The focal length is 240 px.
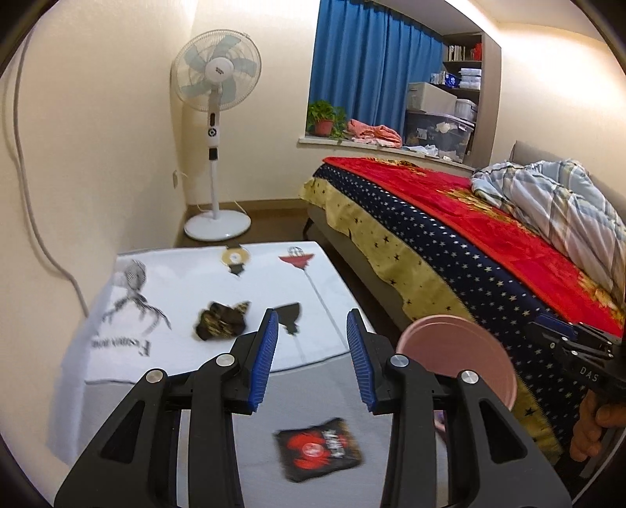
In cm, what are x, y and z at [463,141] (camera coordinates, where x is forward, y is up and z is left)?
(193.1, 117.0, -154.8)

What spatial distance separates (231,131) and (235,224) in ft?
1.910

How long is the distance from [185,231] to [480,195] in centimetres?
151.0

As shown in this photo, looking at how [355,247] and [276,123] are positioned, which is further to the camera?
[276,123]

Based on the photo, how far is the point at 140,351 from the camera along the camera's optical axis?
0.903 ft

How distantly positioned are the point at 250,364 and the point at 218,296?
1.201 ft

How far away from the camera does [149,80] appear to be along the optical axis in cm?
50.0

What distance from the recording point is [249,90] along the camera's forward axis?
0.972 meters

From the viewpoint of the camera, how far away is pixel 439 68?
194.8cm

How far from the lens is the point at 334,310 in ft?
1.334

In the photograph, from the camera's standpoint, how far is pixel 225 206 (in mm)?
1504

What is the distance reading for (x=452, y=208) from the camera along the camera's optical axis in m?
0.581

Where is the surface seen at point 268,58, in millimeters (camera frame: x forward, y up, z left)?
(1073, 1187, 269)

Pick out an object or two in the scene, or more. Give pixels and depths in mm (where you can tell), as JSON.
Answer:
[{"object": "black-and-red packet", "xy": [317, 449], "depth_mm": 206}, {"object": "crumpled black-and-gold wrapper", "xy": [221, 326], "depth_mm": 324}, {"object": "white standing fan", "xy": [215, 117], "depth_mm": 1020}, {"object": "table", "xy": [188, 352], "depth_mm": 300}, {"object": "grey cable", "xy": [32, 219]}]

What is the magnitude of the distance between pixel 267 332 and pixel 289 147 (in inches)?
61.40

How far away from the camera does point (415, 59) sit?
6.107 ft

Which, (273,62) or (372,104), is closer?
(273,62)

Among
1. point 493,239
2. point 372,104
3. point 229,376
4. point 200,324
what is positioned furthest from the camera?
point 372,104
